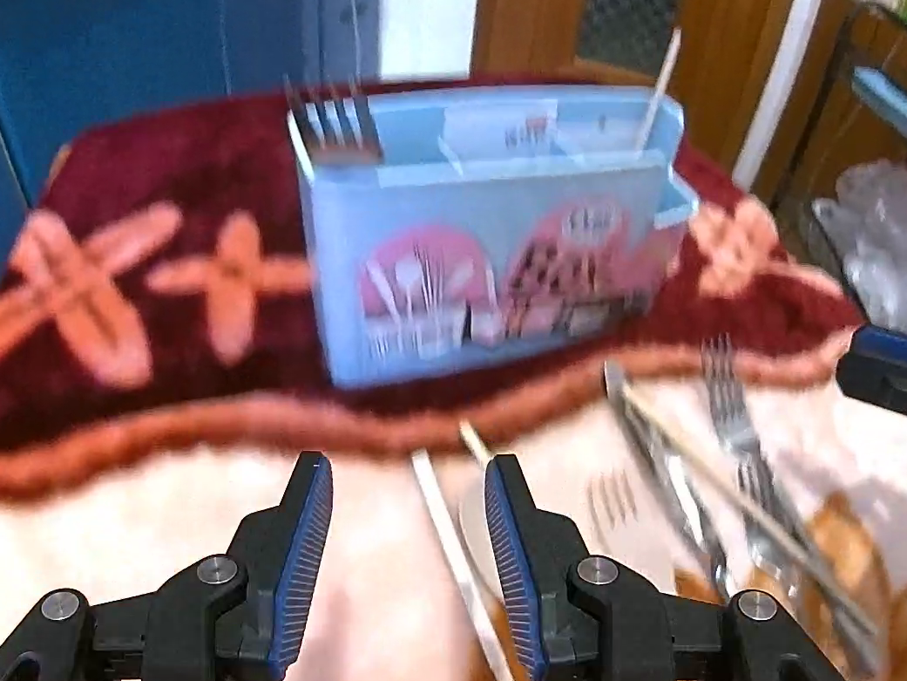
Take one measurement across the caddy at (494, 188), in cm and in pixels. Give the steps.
True span ≈ 13.1 cm
Endpoints: (481, 86), (518, 359)
Apparent span = √((518 − 481)² + (359 − 86)²) = 275 px
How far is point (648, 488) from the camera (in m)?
0.212
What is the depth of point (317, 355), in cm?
25.6
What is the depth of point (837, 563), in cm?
18.1
